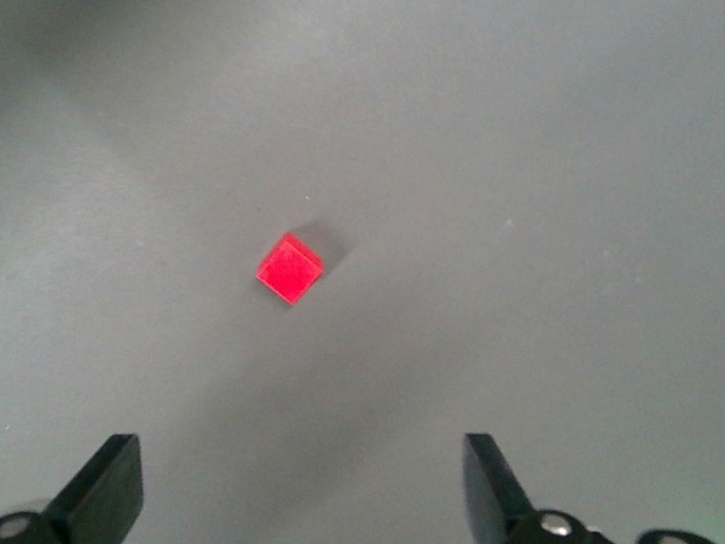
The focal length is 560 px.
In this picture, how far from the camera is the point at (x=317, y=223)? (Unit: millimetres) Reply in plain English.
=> Measured from the camera, the point at (x=317, y=223) is 437 mm away.
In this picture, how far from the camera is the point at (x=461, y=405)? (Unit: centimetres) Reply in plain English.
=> The camera is separated from the point at (x=461, y=405) by 48.8 cm.
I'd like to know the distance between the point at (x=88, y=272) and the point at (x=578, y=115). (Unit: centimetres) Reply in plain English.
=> The Euclidean distance from the point at (x=88, y=272) to the point at (x=578, y=115) measures 40.3 cm.
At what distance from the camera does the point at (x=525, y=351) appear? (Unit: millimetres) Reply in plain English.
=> In this image, the depth of the point at (x=525, y=351) is roughly 482 mm.
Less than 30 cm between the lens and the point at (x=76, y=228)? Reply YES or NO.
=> NO
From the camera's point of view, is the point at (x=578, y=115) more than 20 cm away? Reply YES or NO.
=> YES
